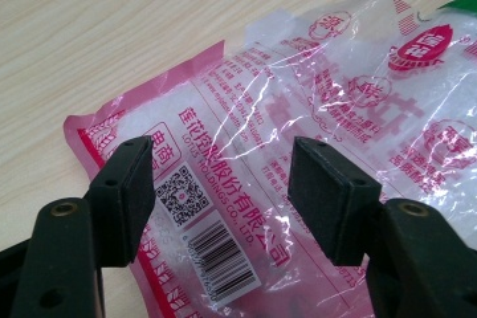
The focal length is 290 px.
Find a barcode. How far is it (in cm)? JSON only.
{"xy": [228, 277], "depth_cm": 12.1}
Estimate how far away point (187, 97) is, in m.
0.147
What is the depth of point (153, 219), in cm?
14.3
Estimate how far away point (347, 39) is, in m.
0.146
